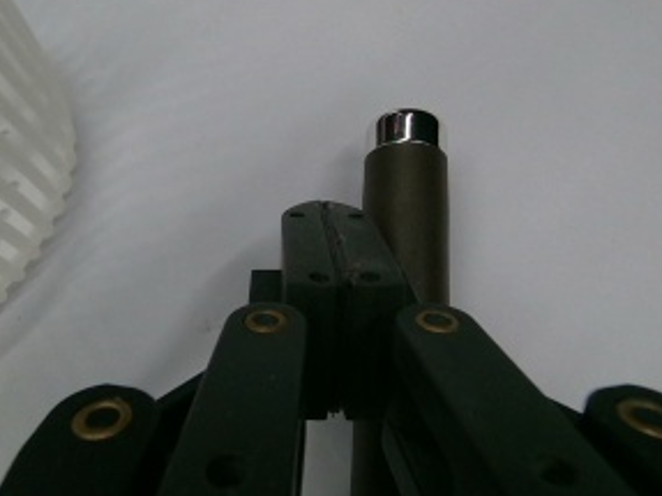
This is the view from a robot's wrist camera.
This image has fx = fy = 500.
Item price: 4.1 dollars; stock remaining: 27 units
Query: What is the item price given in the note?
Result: The item price given is 4.1 dollars.
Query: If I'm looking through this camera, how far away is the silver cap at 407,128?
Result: 10.2 cm
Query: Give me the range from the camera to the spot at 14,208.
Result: 10.5 cm
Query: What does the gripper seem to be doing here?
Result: Possibly approaching a dark cylindrical object
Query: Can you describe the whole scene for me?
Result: A black robotic gripper with its jaws closed reaches in from the bottom of the view. Beside and below it, a dark cylindrical object with a shiny silver end lies on a plain white surface. Part of a white, ribbed or slatted object shows at the left edge.
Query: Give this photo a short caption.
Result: Closed gripper over a dark cylinder
